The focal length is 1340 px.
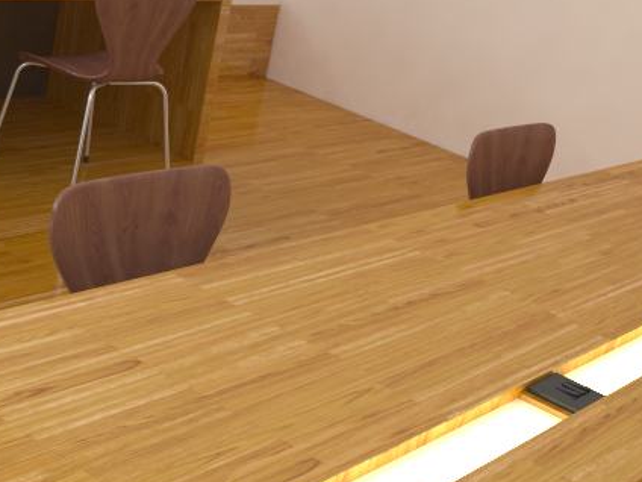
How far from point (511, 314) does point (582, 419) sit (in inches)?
13.9

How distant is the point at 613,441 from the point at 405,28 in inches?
155

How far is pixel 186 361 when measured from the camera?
68.7 inches

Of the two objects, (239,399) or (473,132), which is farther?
(473,132)

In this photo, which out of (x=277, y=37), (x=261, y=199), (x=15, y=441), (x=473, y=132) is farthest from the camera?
(x=277, y=37)

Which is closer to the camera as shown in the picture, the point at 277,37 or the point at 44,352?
the point at 44,352

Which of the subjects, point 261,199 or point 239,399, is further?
point 261,199

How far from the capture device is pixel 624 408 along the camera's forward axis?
1881mm

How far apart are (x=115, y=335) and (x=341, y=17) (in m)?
4.11

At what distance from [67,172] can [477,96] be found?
1850mm

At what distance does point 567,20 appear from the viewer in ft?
16.7

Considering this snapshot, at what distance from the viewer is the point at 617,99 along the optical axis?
16.4 feet

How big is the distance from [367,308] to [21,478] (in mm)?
750

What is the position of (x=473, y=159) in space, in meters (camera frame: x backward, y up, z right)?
(-2.85, 0.17, 0.32)

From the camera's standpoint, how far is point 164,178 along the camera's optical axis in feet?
7.13

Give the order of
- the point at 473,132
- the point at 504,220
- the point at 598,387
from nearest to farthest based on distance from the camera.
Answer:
the point at 598,387
the point at 504,220
the point at 473,132

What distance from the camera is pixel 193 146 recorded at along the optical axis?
4.59 meters

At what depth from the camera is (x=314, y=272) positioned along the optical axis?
214 cm

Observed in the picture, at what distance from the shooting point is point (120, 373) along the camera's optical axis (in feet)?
5.49

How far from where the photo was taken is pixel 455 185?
5.02 m

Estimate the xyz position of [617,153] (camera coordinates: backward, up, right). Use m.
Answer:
(-5.05, 0.33, 1.13)

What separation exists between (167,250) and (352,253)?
0.30m

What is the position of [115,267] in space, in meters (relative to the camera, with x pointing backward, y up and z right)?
(-2.13, -0.04, -0.32)
